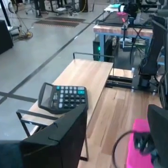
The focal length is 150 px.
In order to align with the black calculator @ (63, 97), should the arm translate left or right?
Left.
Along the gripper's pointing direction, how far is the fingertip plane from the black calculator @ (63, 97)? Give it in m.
0.347 metres.
